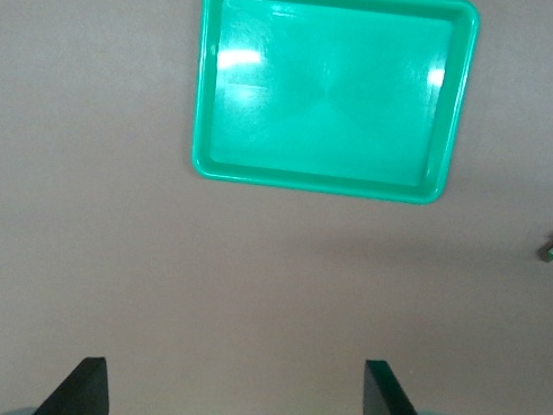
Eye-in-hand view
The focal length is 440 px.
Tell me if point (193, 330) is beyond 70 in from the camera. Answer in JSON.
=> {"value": false}
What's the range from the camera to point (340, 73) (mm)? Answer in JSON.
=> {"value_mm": 577}
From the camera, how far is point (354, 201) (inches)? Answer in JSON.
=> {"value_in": 24.2}
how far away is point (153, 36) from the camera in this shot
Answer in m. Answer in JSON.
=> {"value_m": 0.572}
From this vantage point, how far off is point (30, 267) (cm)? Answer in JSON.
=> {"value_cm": 65.1}
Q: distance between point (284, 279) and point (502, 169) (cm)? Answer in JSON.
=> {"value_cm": 33.8}
